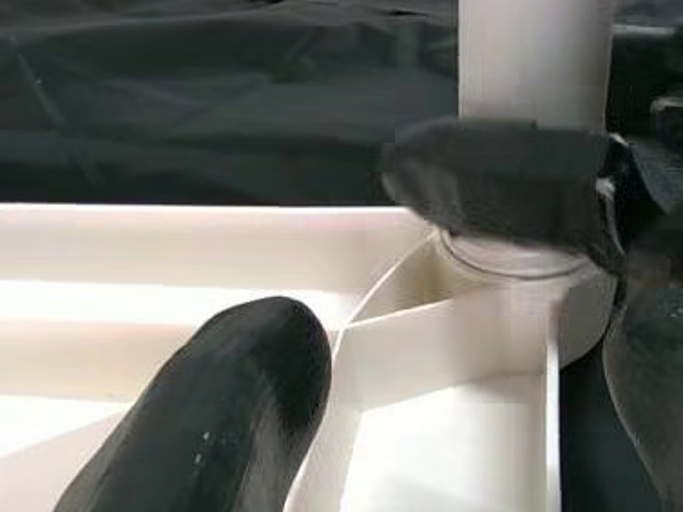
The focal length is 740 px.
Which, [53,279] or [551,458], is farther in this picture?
[53,279]

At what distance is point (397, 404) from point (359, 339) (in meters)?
0.022

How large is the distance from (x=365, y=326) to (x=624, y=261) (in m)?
0.068

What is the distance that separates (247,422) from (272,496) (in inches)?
0.42

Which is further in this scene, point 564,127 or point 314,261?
point 314,261

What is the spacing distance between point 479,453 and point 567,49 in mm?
93

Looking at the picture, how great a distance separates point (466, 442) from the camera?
174 mm

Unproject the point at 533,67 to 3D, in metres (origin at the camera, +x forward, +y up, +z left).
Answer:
(0.151, 0.039, -0.040)

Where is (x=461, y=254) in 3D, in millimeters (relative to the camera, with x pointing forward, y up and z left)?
(174, 0, -29)

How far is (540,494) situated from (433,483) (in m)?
0.024

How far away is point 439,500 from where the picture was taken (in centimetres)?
16.1

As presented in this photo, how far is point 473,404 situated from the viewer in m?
0.182

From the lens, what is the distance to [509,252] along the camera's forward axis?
0.539 feet

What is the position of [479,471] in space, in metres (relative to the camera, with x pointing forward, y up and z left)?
(0.167, -0.050, -0.032)

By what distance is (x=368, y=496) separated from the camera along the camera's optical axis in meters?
0.165

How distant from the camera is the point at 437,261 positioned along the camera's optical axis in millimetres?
188

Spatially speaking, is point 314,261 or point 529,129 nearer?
point 529,129

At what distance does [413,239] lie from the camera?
0.659 feet

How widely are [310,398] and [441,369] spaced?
0.098 meters

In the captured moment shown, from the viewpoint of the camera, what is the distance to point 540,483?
160 millimetres

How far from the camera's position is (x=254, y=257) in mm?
216
